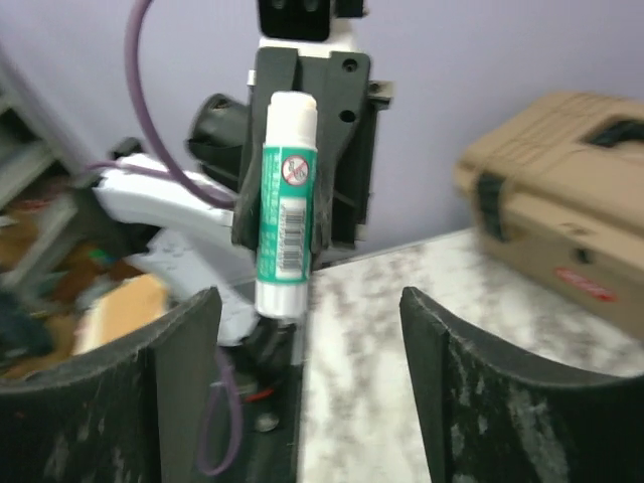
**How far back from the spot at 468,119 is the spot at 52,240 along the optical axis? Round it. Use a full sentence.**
The front-to-back separation from the spot at 468,119 back to the spot at 52,240 is 1.47 m.

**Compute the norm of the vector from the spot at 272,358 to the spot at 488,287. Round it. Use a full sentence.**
Between the spot at 272,358 and the spot at 488,287, the distance is 0.38 m.

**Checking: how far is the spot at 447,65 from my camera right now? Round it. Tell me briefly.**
The depth at the spot at 447,65 is 0.63 m.

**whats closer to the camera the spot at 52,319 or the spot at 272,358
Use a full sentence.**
Checking the spot at 52,319 against the spot at 272,358, the one with less depth is the spot at 272,358.

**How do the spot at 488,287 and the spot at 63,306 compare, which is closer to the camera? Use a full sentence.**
Looking at the spot at 488,287 and the spot at 63,306, what sits nearer the lens is the spot at 488,287.

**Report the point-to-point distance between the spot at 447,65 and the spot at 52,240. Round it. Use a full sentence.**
The direct distance between the spot at 447,65 and the spot at 52,240 works out to 2.29 m.

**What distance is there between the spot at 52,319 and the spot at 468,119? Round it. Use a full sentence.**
A straight line from the spot at 52,319 to the spot at 468,119 would be 2.13 m long.

